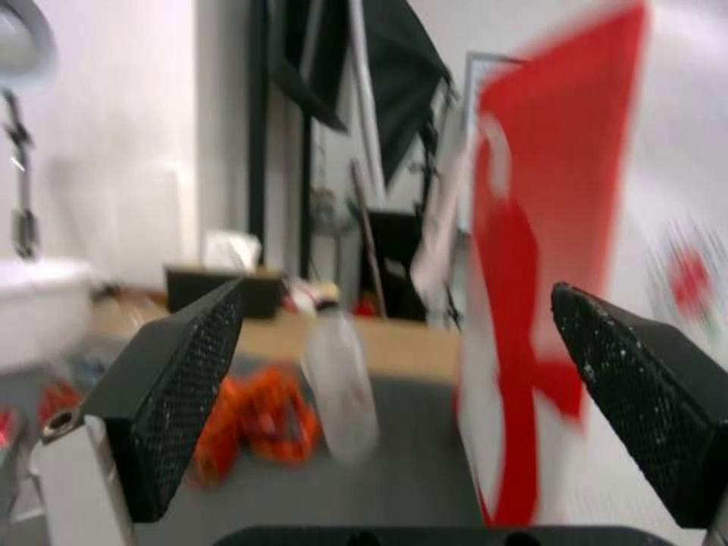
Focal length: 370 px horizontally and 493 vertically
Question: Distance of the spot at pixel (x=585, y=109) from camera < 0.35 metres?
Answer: yes

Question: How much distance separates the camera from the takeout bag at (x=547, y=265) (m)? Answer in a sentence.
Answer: From the lens, the takeout bag at (x=547, y=265) is about 0.214 metres away.

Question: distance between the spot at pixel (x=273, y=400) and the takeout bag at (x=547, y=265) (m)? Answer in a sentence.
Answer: The spot at pixel (x=273, y=400) and the takeout bag at (x=547, y=265) sit about 0.317 metres from each other.

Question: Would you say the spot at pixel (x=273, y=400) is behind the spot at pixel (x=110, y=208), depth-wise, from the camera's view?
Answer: no

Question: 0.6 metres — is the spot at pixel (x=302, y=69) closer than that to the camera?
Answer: no

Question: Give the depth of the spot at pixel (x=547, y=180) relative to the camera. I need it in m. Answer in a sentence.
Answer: The z-distance from the camera to the spot at pixel (x=547, y=180) is 0.209 metres.

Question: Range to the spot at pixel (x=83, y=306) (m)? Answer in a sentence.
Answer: The z-distance from the camera to the spot at pixel (x=83, y=306) is 0.583 metres.

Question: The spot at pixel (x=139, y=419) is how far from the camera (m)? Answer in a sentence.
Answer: The spot at pixel (x=139, y=419) appears at a camera distance of 0.070 metres.

